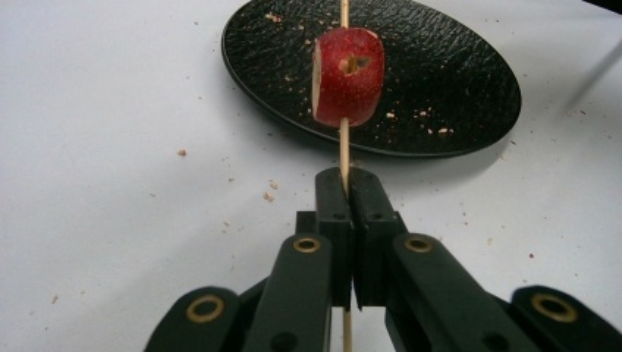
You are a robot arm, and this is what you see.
Question: Say the depth of the surface at (60, 244).
a: 19 in
b: 37 in
c: 5 in
d: 10 in
Answer: c

Question: What margin of depth does the surface at (596, 88) have over the surface at (188, 60)?
a: 2 in
b: 1 in
Answer: a

Question: I need to know which is nearer the camera, the surface at (423, 84) or the surface at (404, 172).
a: the surface at (404, 172)
b: the surface at (423, 84)
Answer: a

Question: Range to the surface at (398, 172)?
a: 7 in
b: 36 in
c: 12 in
d: 21 in
Answer: a

Question: What is the depth value of the surface at (520, 68)?
a: 5 in
b: 2 in
c: 1 in
d: 11 in
Answer: d

Question: I need the actual distance from the surface at (423, 84) to the surface at (60, 244), not the on-screen one.
a: 15 in
b: 9 in
Answer: b

Question: Work out how far the surface at (188, 60) is from the surface at (520, 68).
a: 19 in
b: 11 in
Answer: b

